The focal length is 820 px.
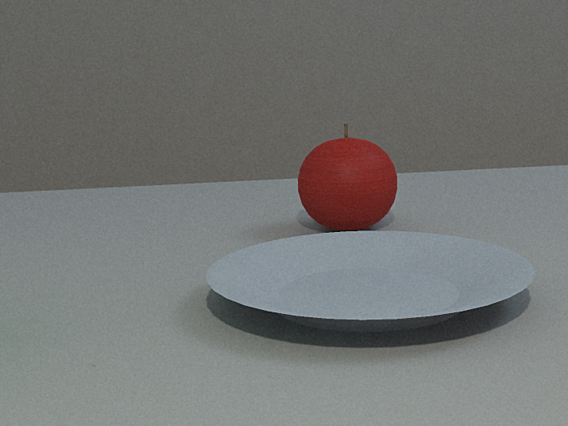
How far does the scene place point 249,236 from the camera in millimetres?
577

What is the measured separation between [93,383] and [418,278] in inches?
7.49

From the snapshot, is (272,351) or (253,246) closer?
(272,351)

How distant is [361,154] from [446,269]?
131 millimetres

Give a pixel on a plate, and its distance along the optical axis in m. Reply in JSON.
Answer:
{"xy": [370, 278], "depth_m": 0.449}

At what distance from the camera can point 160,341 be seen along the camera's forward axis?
377mm

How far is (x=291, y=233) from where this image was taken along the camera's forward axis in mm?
582

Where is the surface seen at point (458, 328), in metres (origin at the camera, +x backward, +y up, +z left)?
(-0.378, -0.053, -0.080)

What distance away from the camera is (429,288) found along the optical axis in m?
0.428

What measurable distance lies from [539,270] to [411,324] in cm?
12.7

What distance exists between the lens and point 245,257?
1.503 feet

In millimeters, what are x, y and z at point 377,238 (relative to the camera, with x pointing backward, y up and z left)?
(-493, -15, -56)

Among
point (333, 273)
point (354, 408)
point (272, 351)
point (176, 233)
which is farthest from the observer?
point (176, 233)

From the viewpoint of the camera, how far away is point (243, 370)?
13.36 inches

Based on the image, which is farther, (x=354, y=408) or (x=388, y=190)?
(x=388, y=190)

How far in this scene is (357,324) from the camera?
370mm

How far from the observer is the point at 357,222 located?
1.843 ft

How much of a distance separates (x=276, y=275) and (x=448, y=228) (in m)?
0.176
